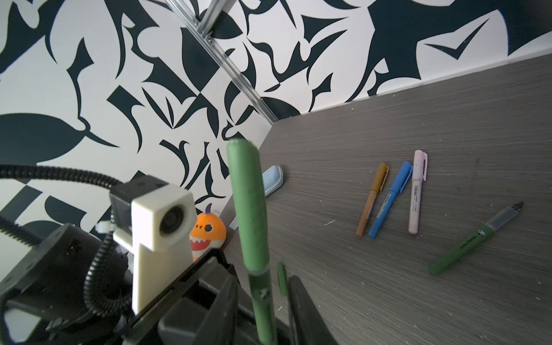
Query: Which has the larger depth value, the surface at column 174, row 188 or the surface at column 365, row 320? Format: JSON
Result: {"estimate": "surface at column 365, row 320"}
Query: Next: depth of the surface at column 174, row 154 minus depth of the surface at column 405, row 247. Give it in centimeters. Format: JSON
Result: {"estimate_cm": 39.2}
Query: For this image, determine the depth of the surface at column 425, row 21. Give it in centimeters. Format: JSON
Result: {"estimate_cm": 36.1}
